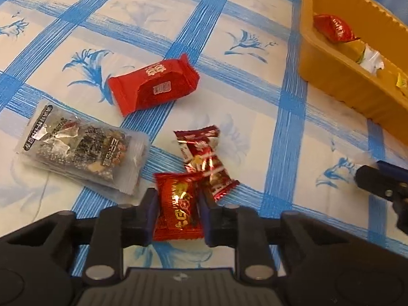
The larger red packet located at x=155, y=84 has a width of 1.2 in.
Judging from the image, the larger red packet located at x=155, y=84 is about 2.6 in long.
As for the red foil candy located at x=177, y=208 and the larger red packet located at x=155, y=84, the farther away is the larger red packet.
